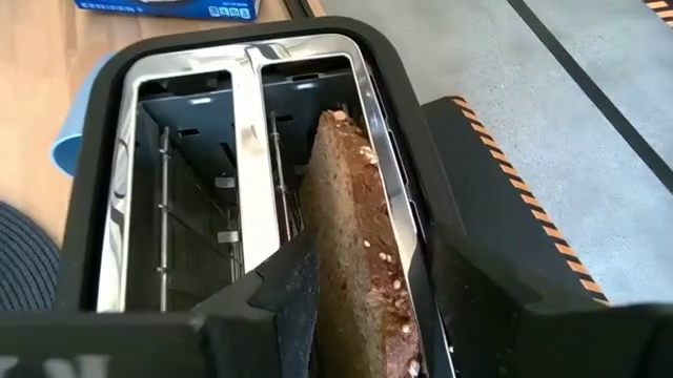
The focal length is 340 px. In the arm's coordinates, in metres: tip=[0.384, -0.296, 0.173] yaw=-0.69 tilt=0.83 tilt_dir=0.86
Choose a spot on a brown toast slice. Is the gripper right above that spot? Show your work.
Brown toast slice: at (368, 332)
Spot straight below the gripper: (366, 250)
Gap right in the image ≈ 0.000 m
Gap up in the image ≈ -0.026 m
Image right, in the arm's axes = (cos(yaw), sin(yaw)) = (cos(-0.69), sin(-0.69)) = (0.771, -0.637)
Image up, in the arm's axes = (-sin(yaw), cos(yaw)) = (0.637, 0.771)
Move = gap right · image right + gap up · image up = 0.000 · (0.771, -0.637) + (-0.026) · (0.637, 0.771) = (-0.017, -0.020) m
New position = tip + move = (0.384, -0.296) + (-0.017, -0.020) = (0.367, -0.316) m
Length of the move = √((-0.017)² + (-0.020)²) = 0.026 m
Lined up (within 0.02 m)? 0.026 ≥ 0.02, so no
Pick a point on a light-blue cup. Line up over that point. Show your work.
Light-blue cup: at (64, 152)
Spot straight below the gripper: (366, 250)
Gap right in the image ≈ -0.212 m
Gap up in the image ≈ 0.104 m
Image right, in the arm's axes = (cos(yaw), sin(yaw)) = (cos(-0.69), sin(-0.69)) = (0.771, -0.637)
Image up, in the arm's axes = (-sin(yaw), cos(yaw)) = (0.637, 0.771)
Move = gap right · image right + gap up · image up = -0.212 · (0.771, -0.637) + 0.104 · (0.637, 0.771) = (-0.097, 0.215) m
New position = tip + move = (0.384, -0.296) + (-0.097, 0.215) = (0.287, -0.081) m
Length of the move = √((-0.097)² + 0.215²) = 0.236 m
Already lined up (within 0.02 m)? 0.236 ≥ 0.02, so no
